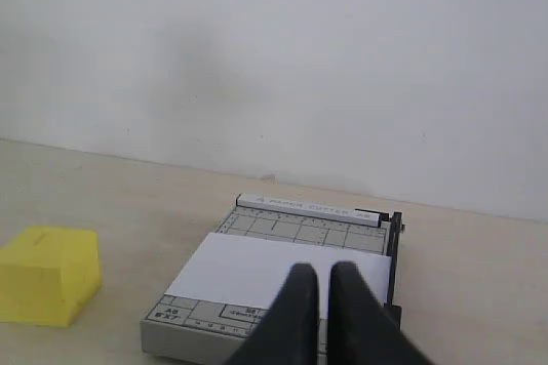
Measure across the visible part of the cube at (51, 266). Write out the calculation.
Real size ≈ 8.6 cm
Opposite edges: (51, 227), (51, 326)
Apparent size = 326 − 227 = 99 px
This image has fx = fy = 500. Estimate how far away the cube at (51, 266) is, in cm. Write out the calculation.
Depth = focal length × real size / apparent size = 500 × 8.6 / 99 = 43.4 cm
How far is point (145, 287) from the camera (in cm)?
49.1
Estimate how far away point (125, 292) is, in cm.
48.2
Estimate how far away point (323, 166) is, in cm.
71.5
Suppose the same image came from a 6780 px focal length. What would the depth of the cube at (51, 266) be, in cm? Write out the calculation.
Depth = focal length × real size / apparent size = 6780 × 8.6 / 99 = 589.0 cm
